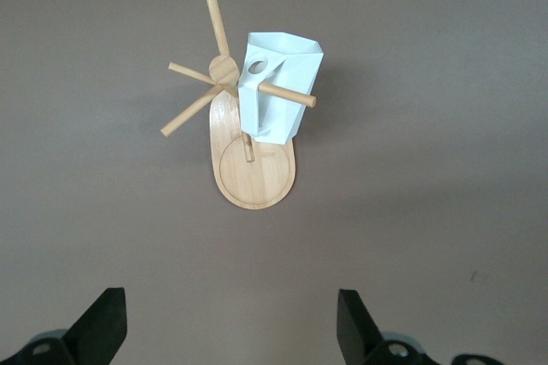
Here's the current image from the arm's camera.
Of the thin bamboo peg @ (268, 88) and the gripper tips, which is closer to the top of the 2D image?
The thin bamboo peg @ (268, 88).
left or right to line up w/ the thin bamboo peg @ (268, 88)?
Right.
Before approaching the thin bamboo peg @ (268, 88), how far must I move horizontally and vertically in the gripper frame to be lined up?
Right by 0.023 metres and up by 0.127 metres.
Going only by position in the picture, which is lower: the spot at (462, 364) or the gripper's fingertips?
The spot at (462, 364).
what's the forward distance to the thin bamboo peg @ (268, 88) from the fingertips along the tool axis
0.179 metres.
